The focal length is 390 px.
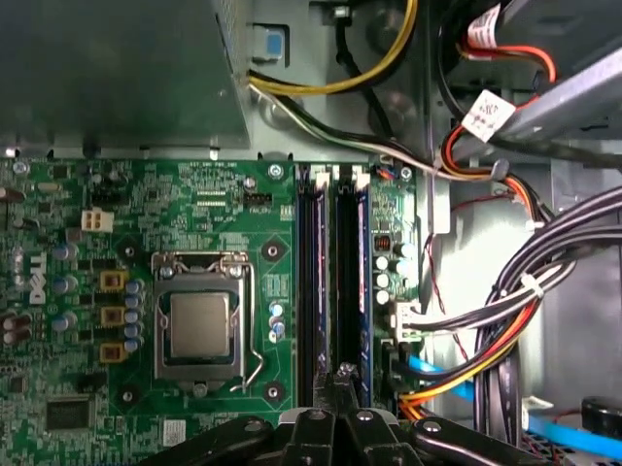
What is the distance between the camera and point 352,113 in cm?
22.8

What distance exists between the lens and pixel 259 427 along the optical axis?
0.311 feet

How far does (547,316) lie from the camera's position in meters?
0.240

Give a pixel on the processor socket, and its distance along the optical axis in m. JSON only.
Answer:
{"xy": [198, 326], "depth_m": 0.199}

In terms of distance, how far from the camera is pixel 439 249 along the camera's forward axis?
232 millimetres

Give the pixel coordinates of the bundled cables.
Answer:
(466,374)

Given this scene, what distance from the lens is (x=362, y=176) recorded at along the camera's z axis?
0.193 m

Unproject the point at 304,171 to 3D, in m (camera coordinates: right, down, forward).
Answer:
(-0.003, -0.036, 0.209)

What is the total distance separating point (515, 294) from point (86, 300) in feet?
0.683

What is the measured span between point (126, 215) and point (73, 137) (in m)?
0.047

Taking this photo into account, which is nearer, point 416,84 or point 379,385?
point 379,385

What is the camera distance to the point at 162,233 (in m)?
0.205

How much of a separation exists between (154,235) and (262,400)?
106 mm

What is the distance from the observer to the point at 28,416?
0.194 metres

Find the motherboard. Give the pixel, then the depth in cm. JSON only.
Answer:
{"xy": [126, 204], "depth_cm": 20.4}

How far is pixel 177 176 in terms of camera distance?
8.17 inches

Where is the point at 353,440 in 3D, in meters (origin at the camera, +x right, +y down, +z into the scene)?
(0.011, 0.049, 0.093)

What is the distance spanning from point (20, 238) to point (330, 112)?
0.596 feet

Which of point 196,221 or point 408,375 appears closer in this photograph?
point 408,375

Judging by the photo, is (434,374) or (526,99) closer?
(434,374)
